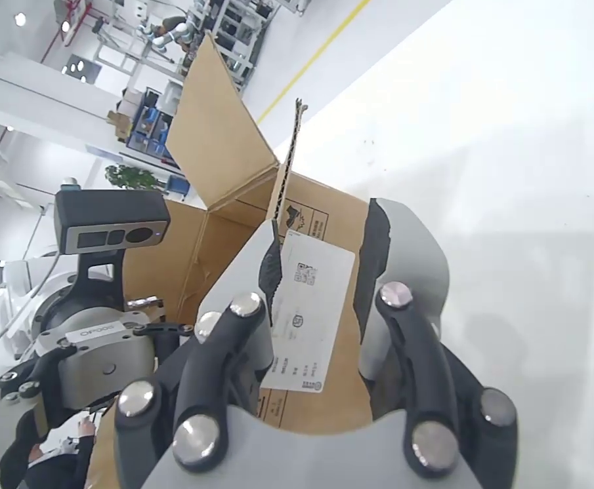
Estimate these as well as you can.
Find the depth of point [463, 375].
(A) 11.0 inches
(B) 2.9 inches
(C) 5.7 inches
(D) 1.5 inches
(B)
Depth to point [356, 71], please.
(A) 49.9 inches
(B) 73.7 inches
(B)
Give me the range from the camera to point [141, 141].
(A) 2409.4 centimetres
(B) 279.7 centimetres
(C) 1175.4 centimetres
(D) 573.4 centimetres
(D)
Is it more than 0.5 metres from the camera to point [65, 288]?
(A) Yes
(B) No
(B)
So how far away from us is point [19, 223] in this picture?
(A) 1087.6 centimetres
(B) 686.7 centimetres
(B)
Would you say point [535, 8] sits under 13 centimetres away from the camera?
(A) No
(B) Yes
(A)
